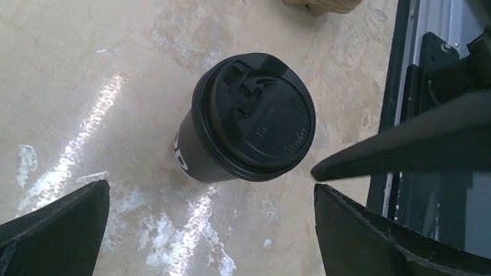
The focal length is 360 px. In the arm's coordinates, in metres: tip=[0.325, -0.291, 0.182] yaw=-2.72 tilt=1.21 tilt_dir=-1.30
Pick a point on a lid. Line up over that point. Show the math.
Lid: at (261, 109)
Where the gripper would land: (144, 226)
Offset right in the image ~ 0.053 m
Offset up in the image ~ 0.066 m
Image right, in the arm's axes = (cos(yaw), sin(yaw)) = (cos(-2.72), sin(-2.72)) = (-0.912, -0.409)
Image up, in the arm's axes = (-sin(yaw), cos(yaw)) = (0.409, -0.912)
Move = offset right * image right + offset up * image up = 0.053 * (-0.912, -0.409) + 0.066 * (0.409, -0.912) = (-0.021, -0.082) m
Target = tip + move = (0.325, -0.291) + (-0.021, -0.082) = (0.304, -0.373) m
Length of the move = sqrt((-0.021)**2 + (-0.082)**2) = 0.085 m
Lined up already (within 0.02 m)? 0.085 >= 0.02, so no
